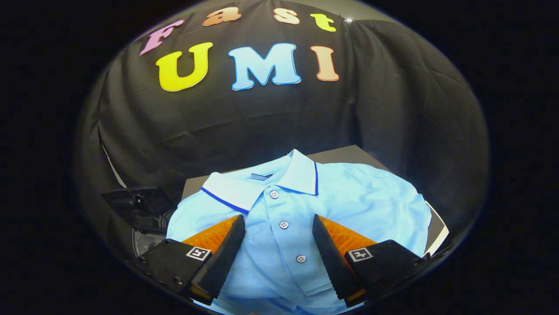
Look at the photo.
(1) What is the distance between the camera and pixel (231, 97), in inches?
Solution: 24 in.
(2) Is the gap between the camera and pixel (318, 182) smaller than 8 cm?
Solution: No.
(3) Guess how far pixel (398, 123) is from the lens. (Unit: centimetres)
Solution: 56 cm.
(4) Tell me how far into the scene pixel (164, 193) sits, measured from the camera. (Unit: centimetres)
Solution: 67 cm.
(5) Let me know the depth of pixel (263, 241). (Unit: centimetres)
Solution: 12 cm.
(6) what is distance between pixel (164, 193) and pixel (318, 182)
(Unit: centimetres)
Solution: 96 cm.
